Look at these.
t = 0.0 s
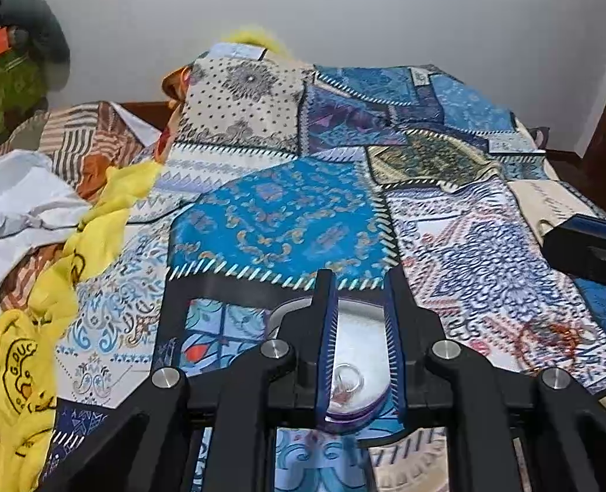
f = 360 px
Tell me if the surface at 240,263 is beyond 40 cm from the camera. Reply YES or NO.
NO

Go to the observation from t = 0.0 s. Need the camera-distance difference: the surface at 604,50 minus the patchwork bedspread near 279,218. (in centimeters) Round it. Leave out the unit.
94

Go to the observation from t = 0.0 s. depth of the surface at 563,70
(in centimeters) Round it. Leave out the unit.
142

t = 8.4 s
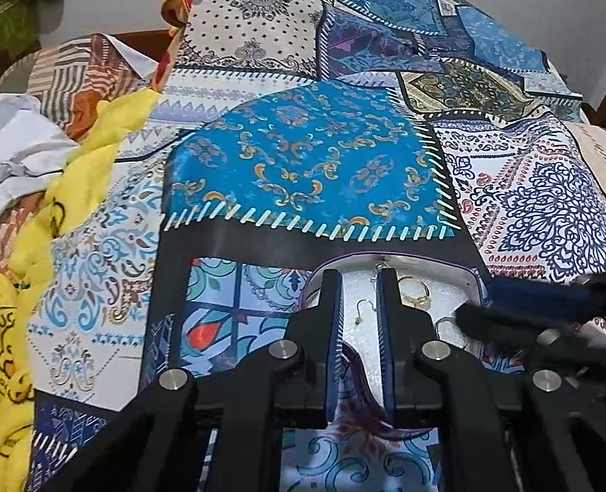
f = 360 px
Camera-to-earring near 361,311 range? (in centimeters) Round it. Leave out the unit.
19

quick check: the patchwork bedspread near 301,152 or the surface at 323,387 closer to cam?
surface at 323,387

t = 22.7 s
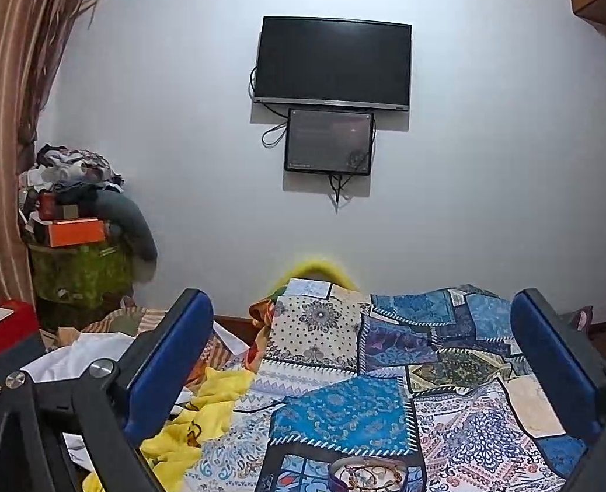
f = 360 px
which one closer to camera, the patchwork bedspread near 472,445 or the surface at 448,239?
patchwork bedspread near 472,445

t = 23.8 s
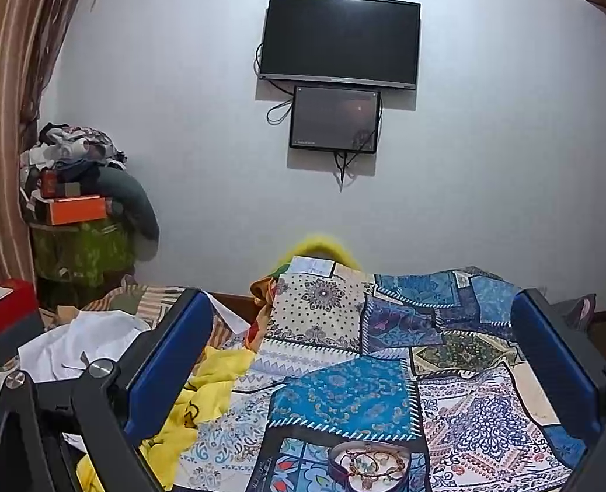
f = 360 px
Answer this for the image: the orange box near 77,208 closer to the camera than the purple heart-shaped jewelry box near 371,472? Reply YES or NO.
NO

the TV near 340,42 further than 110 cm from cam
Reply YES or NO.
YES

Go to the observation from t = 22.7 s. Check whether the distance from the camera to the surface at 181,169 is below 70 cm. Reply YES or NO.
NO

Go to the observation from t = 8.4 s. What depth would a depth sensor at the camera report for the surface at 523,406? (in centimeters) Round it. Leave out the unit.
6

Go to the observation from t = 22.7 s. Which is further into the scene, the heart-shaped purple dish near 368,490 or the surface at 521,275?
surface at 521,275

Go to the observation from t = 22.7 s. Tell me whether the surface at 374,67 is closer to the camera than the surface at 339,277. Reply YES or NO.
YES

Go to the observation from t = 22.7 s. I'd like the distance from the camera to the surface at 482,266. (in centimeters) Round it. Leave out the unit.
171

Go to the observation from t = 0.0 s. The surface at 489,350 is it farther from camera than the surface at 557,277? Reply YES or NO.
NO

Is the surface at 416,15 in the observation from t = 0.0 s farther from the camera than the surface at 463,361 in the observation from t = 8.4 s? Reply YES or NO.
YES

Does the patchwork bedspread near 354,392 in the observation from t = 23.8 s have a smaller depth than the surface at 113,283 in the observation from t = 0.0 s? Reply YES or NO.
NO

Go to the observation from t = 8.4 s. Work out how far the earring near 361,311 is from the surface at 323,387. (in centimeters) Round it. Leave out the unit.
11

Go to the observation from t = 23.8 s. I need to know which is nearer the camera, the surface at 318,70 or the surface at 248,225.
surface at 318,70

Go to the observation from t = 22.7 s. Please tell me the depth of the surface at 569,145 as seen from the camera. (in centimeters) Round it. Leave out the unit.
151

